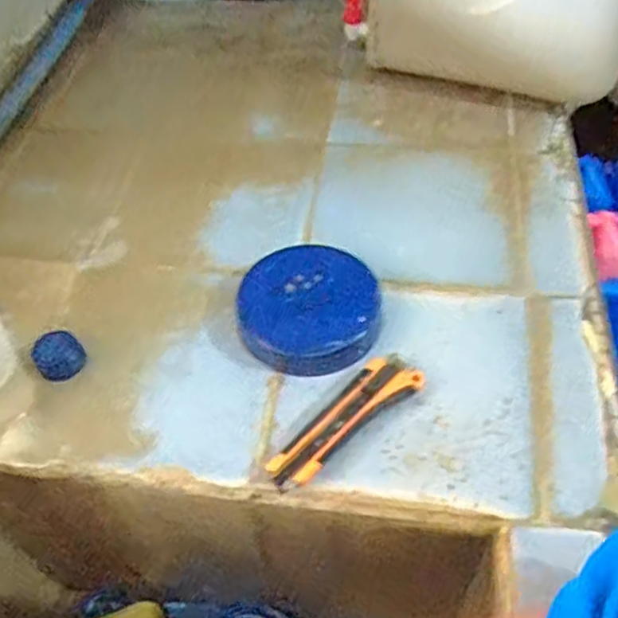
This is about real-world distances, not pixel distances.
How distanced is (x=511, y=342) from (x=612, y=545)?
251mm

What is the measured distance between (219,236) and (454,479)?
315 mm

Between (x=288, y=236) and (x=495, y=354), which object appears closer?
(x=495, y=354)

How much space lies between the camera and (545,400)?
1.568ft

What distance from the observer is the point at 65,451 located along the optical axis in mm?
465

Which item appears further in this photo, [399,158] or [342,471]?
[399,158]

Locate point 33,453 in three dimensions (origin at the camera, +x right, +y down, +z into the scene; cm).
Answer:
(-20.2, 10.6, 46.6)

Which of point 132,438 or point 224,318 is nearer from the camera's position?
point 132,438

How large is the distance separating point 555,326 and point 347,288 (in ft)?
0.572

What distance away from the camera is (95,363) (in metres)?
0.523

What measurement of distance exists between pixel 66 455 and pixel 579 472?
36.5 centimetres

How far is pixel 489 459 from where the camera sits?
44.9 centimetres

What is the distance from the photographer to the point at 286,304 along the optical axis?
0.522m

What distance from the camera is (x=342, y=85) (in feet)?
2.592

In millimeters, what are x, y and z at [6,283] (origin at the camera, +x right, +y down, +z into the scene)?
(-283, -24, 593)

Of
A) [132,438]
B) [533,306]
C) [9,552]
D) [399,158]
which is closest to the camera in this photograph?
[132,438]

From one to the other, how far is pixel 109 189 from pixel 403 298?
33.6 centimetres

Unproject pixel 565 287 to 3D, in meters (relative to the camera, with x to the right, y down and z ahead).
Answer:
(0.223, -0.018, 0.550)

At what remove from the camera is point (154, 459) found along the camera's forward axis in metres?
0.462

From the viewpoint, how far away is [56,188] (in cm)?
66.6

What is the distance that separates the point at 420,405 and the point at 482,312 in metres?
0.106

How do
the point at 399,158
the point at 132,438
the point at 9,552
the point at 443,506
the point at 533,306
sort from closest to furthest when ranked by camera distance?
the point at 443,506 < the point at 132,438 < the point at 533,306 < the point at 9,552 < the point at 399,158

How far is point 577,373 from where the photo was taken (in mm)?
491
